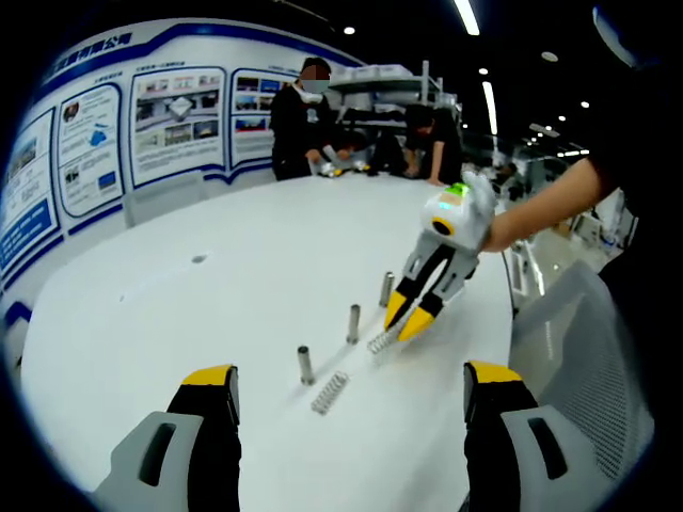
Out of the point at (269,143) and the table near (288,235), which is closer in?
I'd say the table near (288,235).
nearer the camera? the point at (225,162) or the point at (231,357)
The point at (231,357), I think.
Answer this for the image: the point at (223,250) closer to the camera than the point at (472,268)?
No
